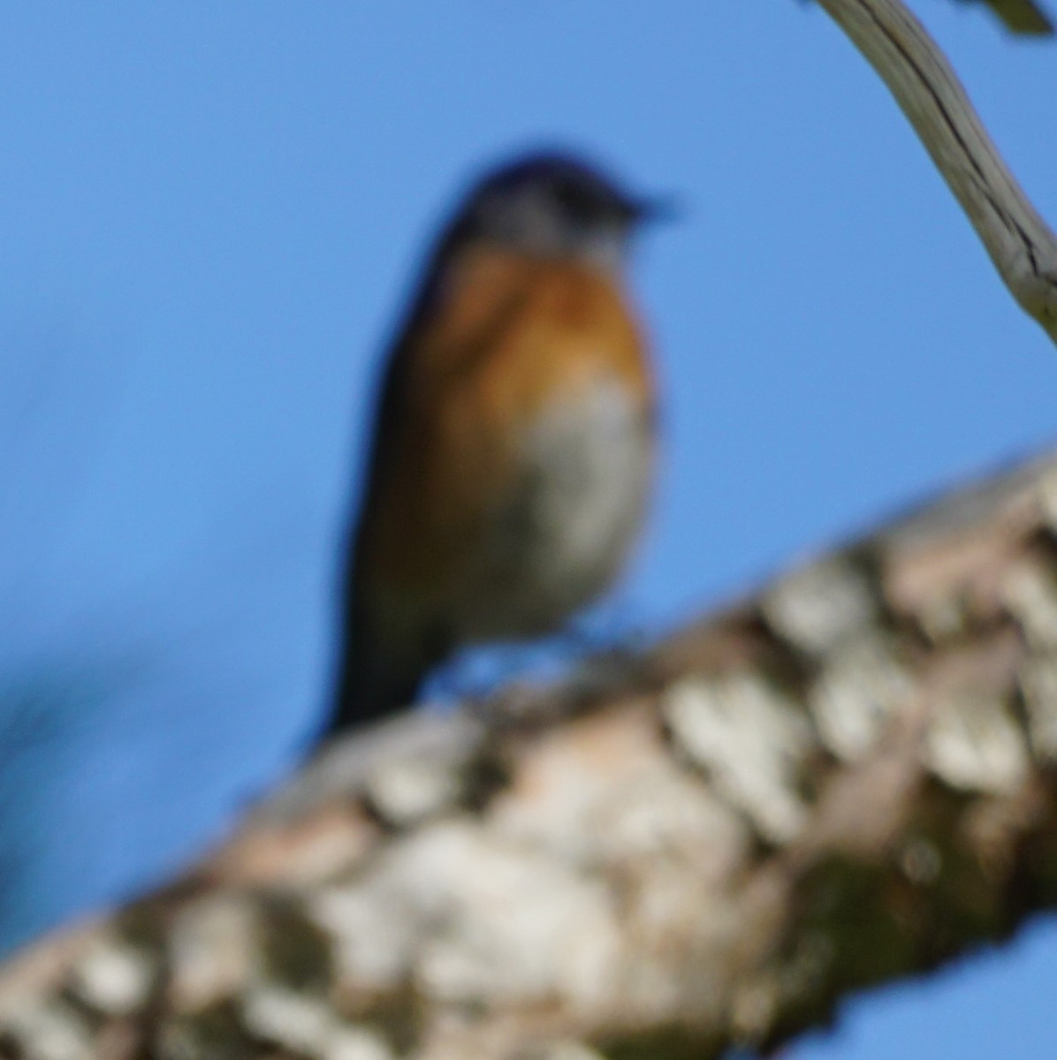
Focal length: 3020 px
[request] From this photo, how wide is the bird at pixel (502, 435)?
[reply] 6.2 centimetres
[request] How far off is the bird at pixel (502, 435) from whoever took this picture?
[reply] 64.0 centimetres
